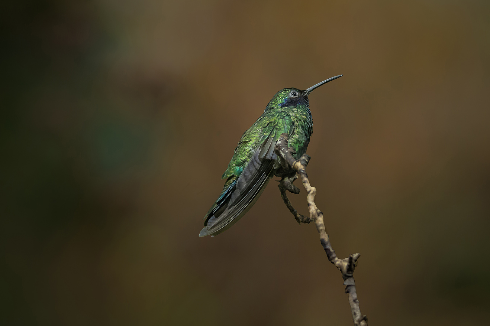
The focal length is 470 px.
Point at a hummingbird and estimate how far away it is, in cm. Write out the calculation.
Pixel: (261, 156)
Endpoints: (204, 236), (341, 74)
Apparent span = √((341 − 204)² + (236 − 74)²) = 212 px
Physical span ≈ 12.0 cm
Distance from the camera = focal length × physical span / apparent span = 470 × 12.0 / 212 = 26.6 cm
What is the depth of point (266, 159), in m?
0.252
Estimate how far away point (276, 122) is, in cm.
26.9
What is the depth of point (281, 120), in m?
0.270
